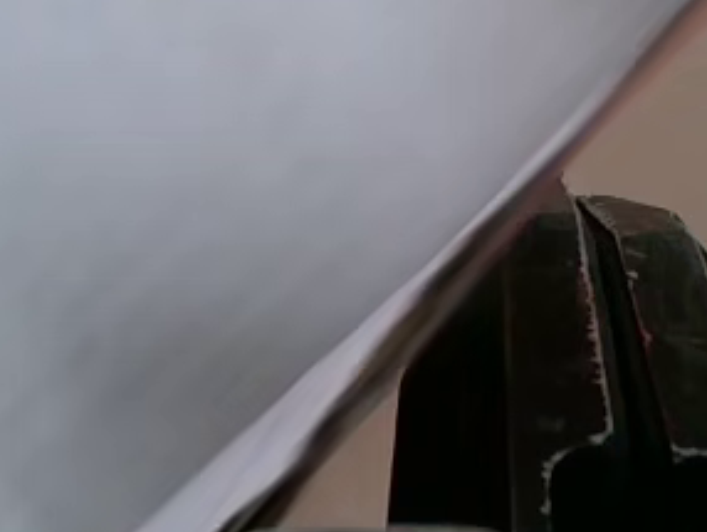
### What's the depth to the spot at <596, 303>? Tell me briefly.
Along the camera's viewing axis, the spot at <596, 303> is 2.9 in out.

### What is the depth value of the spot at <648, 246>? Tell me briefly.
The camera is separated from the spot at <648, 246> by 3.0 in.

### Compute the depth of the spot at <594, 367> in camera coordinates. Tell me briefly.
Measured from the camera, the spot at <594, 367> is 2.6 in away.

